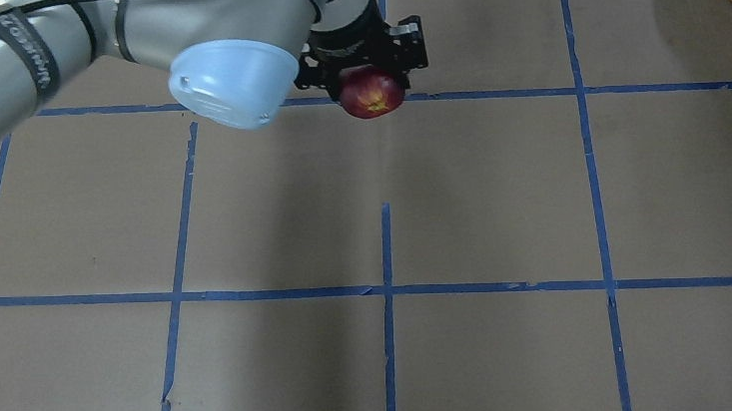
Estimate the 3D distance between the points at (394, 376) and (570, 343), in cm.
19.2
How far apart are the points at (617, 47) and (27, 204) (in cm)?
76.5
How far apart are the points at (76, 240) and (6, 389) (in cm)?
17.2
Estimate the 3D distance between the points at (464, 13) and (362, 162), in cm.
24.9
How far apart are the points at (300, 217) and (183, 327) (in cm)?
17.7
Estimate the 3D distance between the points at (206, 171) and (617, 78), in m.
0.53
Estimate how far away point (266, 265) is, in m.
0.80
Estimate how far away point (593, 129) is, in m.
0.85
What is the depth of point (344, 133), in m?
0.87
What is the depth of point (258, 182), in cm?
84.8
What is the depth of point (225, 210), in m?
0.83
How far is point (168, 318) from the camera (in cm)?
78.7
